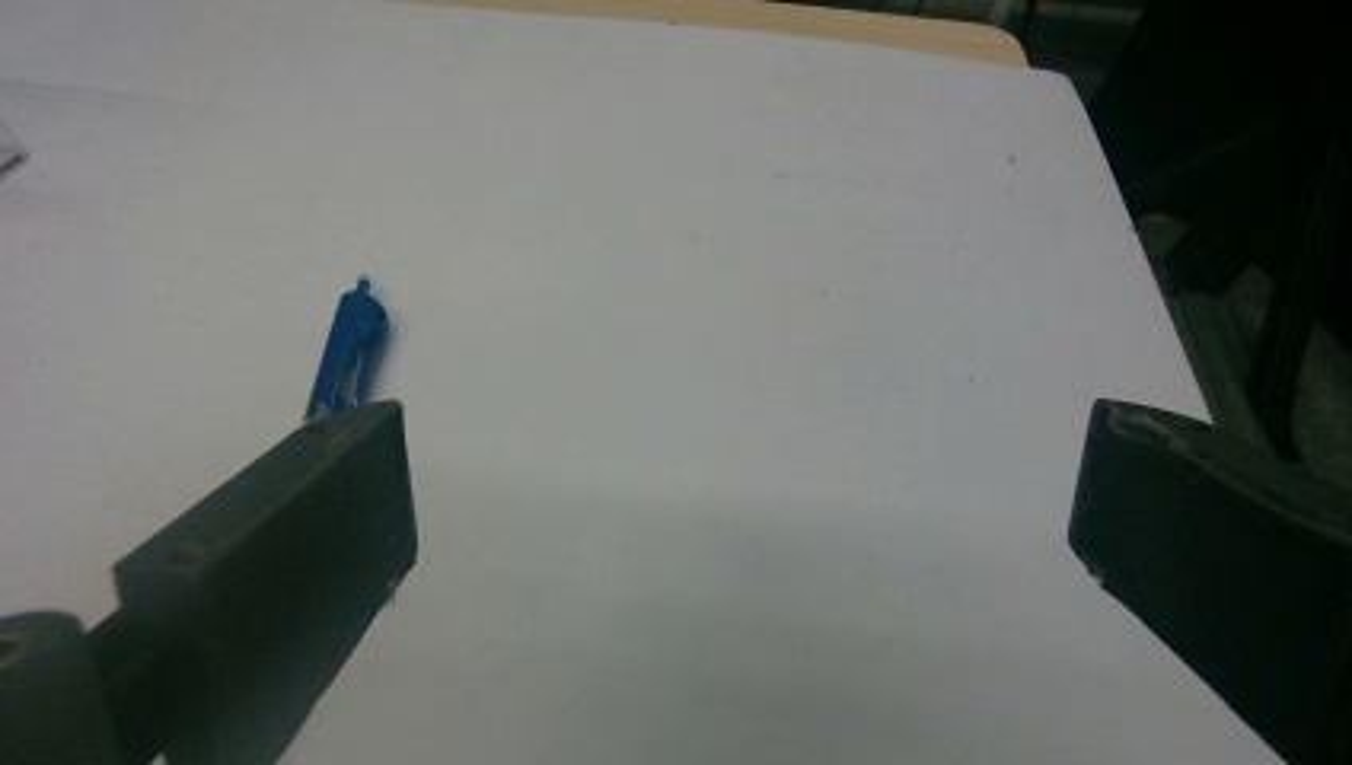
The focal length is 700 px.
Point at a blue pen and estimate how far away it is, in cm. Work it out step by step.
Location: (358, 333)
Edge pixels: (325, 346), (377, 362)
Span in the image = √((377 - 325)² + (362 - 346)²) = 54 px
Actual span ≈ 1.5 cm
Distance from the camera = focal length × actual span / span in the image = 700 × 1.5 / 54 = 19.4 cm
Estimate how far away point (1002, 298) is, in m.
0.240
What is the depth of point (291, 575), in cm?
6.7
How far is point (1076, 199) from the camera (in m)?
0.278
